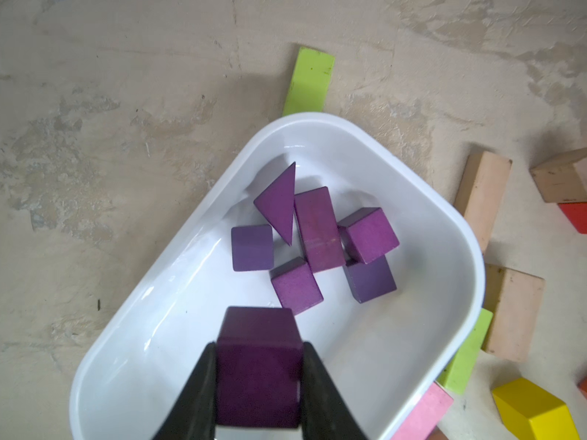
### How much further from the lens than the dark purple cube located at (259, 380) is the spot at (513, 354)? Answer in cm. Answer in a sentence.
Relative to the camera, the spot at (513, 354) is deeper than the dark purple cube located at (259, 380) by 12.1 centimetres.

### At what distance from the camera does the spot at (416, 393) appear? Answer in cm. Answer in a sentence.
In this image, the depth of the spot at (416, 393) is roughly 15.2 centimetres.

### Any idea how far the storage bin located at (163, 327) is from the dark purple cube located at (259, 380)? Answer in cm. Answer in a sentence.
Between the storage bin located at (163, 327) and the dark purple cube located at (259, 380), the distance is 15.2 centimetres.

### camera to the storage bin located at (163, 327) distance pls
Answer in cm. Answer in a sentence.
The distance between the lens and the storage bin located at (163, 327) is 19.2 centimetres.

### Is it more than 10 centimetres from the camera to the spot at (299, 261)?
yes

